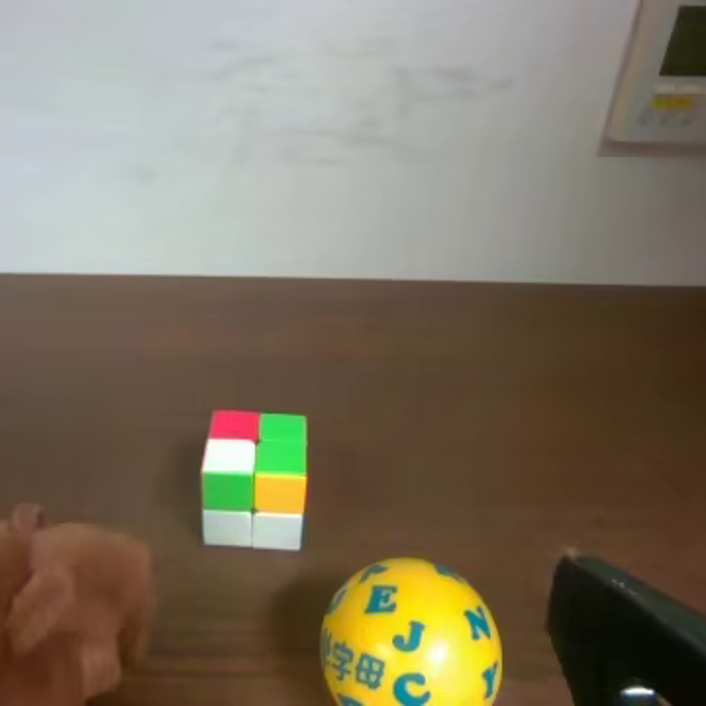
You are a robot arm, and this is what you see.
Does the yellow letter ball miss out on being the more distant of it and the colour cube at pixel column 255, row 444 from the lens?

Yes

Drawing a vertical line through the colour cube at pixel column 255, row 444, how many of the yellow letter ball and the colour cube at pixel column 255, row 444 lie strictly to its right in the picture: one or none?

One

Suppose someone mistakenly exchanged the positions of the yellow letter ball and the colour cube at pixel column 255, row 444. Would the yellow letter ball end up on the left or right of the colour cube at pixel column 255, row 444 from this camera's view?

Left

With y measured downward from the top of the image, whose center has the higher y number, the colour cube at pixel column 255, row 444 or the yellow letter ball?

The yellow letter ball

